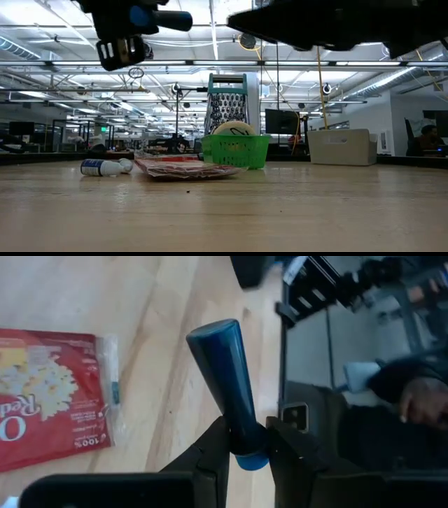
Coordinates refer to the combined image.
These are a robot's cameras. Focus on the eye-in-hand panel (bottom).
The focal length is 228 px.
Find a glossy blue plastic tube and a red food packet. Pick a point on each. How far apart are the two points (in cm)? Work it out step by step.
Glossy blue plastic tube: at (228, 378), depth ≈ 8.6 cm
Red food packet: at (42, 396), depth ≈ 17.3 cm
Gap in the image plane ≈ 14.3 cm
Depth gap = 17.3 − 8.6 = 8.7 cm
Total distance = √(gap in the image plane² + depth gap²) = √(14.3² + 8.7²) = 16.7 cm
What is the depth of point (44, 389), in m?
0.175
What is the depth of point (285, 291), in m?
0.468
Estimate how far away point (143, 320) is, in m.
0.255
